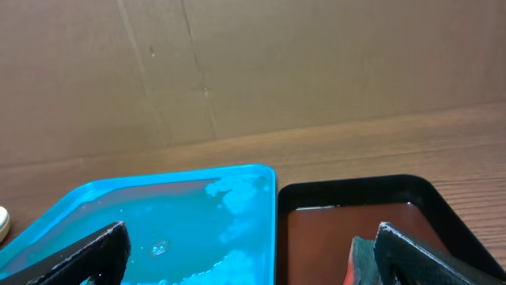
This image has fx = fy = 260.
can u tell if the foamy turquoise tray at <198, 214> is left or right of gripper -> left
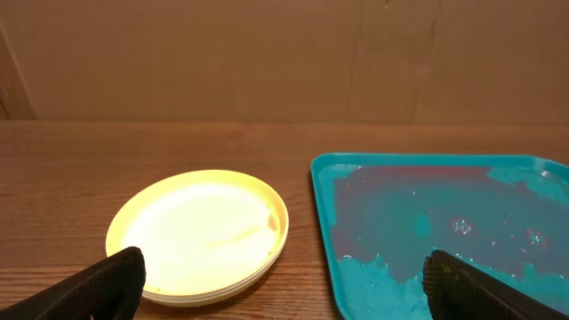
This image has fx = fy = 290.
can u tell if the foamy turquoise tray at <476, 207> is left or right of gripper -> right
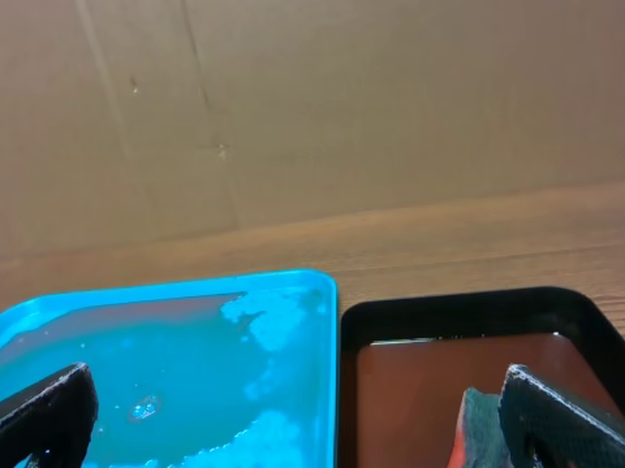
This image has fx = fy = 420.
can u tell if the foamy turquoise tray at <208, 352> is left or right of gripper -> left
